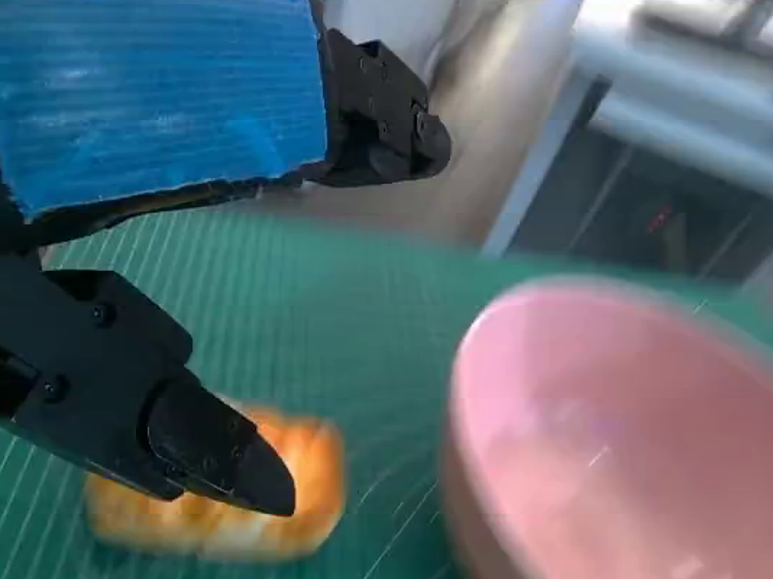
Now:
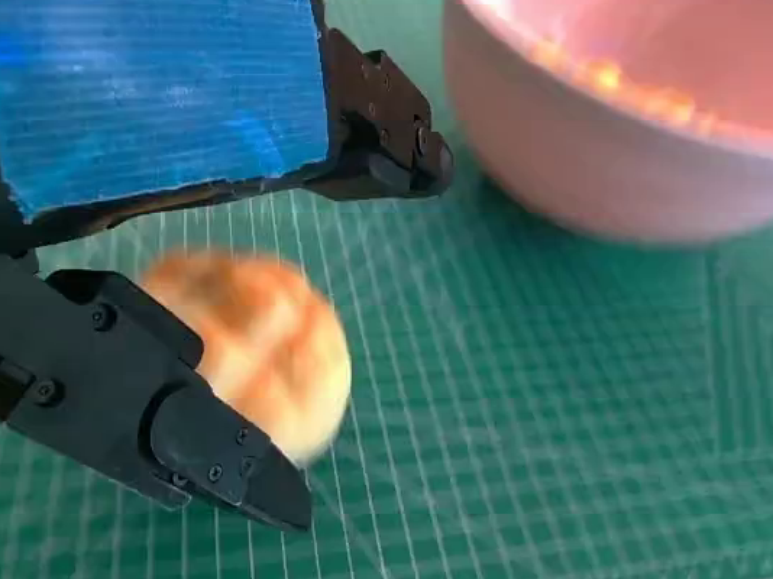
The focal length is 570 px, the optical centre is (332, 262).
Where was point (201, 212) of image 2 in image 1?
[173, 561]
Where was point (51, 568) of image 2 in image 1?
out of view
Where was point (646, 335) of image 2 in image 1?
out of view
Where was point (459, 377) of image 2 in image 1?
out of view
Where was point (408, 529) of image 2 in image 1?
out of view
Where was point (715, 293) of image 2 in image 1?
out of view
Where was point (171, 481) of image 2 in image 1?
on the gripper
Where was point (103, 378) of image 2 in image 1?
on the gripper
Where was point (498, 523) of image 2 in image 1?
out of view
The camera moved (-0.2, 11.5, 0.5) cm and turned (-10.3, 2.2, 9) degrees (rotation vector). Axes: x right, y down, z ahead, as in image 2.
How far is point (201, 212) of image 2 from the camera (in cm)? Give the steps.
In image 1: (173, 561)
Lens distortion: small
Corrected for the turn = (173, 561) rotated by (10.3, -2.2, -9) degrees = (200, 464)
Parallax in y = 464 - 212 = 252 px
Pixels from centre = 464 - 262 = 202 px
Depth = (focal length * move down - pixels from centre * move ahead) / parallax = (570 * 11.5 - 202 * 0.5) / 252 = (6555 - 101) / 252 = 6454 / 252 = 25.6 cm
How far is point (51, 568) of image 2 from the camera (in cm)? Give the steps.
In image 1: out of view, so can't triangulate
Depth by eye ≈ 15.8 cm
